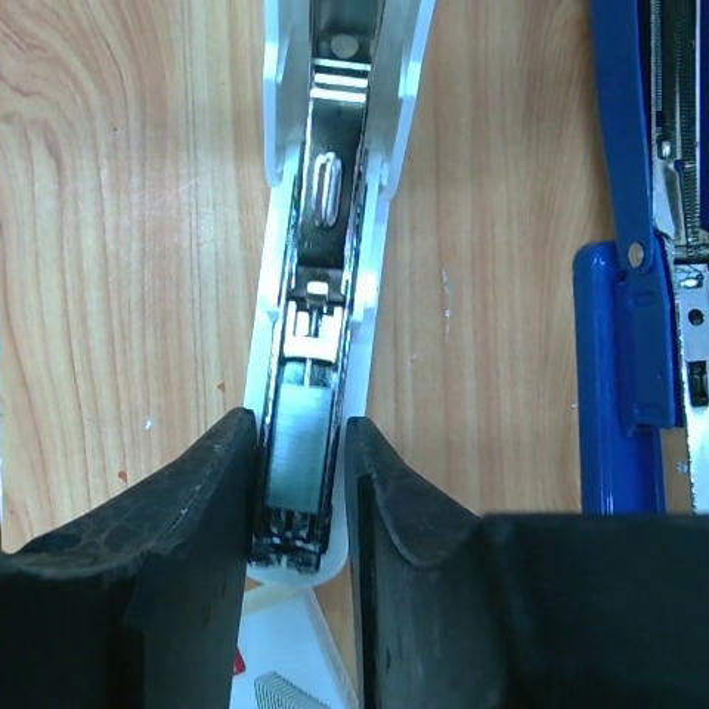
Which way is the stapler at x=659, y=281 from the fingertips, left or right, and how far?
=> Right: 8.3 cm.
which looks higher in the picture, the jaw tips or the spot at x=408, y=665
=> The jaw tips.
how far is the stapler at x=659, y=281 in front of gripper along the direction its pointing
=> Approximately 2.4 cm.
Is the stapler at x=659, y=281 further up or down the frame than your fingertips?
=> Up.
